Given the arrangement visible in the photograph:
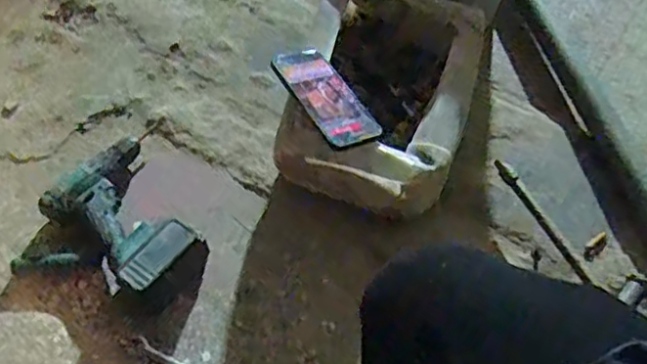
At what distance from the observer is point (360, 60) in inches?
39.03

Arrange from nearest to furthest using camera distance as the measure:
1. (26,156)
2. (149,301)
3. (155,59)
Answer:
(149,301) → (26,156) → (155,59)

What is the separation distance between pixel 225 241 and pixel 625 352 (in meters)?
0.603

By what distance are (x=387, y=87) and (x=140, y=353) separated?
52.5 centimetres

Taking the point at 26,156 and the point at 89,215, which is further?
the point at 26,156

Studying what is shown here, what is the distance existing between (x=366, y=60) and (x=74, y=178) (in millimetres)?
459

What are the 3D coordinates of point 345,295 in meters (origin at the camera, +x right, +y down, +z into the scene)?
(0.029, 0.150, 0.852)

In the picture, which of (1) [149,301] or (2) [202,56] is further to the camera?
(2) [202,56]

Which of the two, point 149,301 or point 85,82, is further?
point 85,82

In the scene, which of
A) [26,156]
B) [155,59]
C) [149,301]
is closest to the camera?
[149,301]

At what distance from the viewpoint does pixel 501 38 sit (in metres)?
1.077

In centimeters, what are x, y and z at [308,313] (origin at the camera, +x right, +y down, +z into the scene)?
(-2.0, 17.0, 82.8)

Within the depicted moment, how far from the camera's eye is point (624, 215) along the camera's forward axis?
88.2 centimetres

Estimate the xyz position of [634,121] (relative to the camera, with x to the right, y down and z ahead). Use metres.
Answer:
(0.489, -0.095, 1.006)

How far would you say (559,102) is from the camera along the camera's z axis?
40.45 inches

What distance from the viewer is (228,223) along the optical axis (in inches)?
35.20

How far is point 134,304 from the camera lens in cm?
81.8

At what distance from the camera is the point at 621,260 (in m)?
0.853

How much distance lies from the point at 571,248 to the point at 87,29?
857 mm

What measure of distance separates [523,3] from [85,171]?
777mm

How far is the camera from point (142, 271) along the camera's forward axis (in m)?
0.774

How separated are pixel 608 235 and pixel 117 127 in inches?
28.85

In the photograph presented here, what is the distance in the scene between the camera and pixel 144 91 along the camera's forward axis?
40.37 inches
